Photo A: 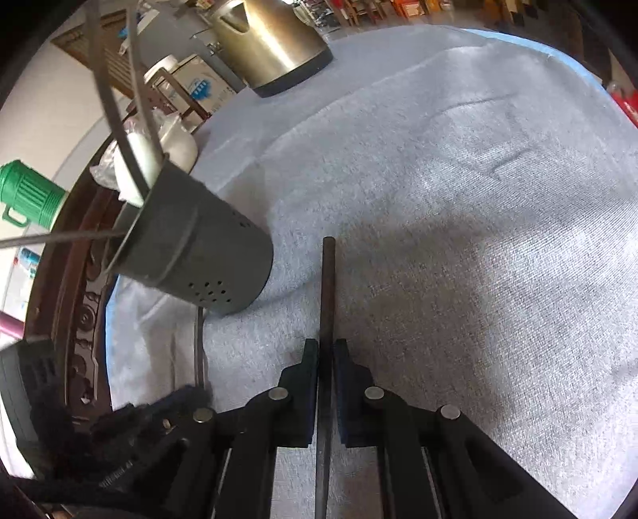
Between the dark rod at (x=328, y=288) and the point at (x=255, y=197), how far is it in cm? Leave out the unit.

12.7

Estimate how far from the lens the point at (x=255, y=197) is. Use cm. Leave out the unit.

21.2

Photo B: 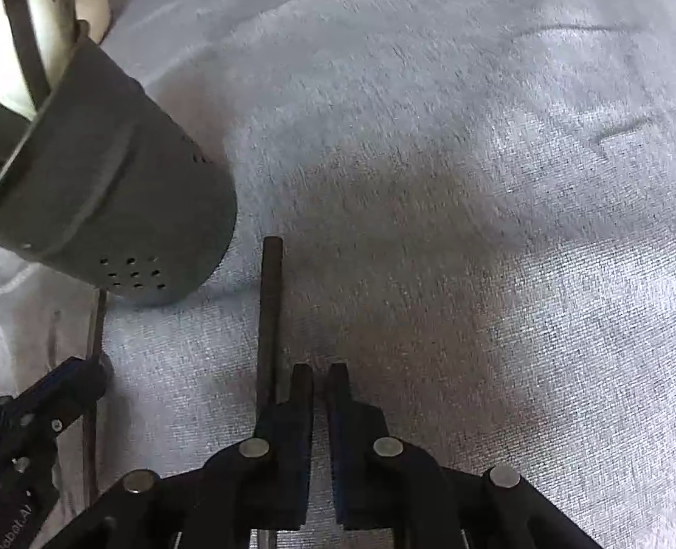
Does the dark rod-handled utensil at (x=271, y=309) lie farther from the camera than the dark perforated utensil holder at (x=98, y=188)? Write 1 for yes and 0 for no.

1

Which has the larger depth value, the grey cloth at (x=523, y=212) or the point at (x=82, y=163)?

grey cloth at (x=523, y=212)

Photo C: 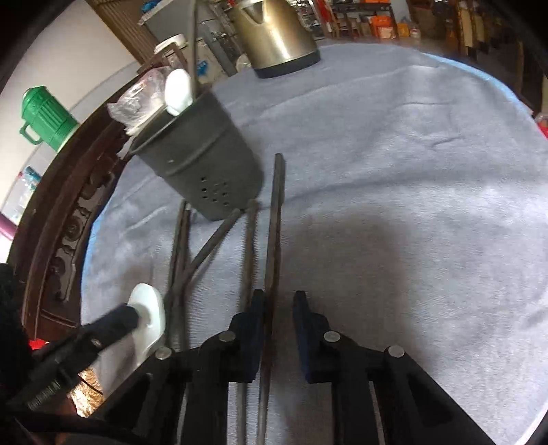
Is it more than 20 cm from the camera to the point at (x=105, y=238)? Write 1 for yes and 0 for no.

1

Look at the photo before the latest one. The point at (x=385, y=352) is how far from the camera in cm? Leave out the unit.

12.6

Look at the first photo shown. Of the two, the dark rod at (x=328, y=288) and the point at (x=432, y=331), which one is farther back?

dark rod at (x=328, y=288)

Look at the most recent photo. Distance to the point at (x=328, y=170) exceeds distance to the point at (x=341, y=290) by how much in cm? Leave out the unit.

4.5

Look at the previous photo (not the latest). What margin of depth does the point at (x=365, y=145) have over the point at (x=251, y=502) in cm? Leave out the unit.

8.6

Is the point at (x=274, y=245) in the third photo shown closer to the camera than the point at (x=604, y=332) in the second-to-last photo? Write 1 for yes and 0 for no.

0

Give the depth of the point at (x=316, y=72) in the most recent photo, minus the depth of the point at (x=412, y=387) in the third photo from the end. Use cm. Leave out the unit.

17.7

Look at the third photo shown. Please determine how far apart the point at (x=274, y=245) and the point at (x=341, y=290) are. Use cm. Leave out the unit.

5.7

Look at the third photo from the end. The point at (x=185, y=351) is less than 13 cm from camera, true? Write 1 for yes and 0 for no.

0

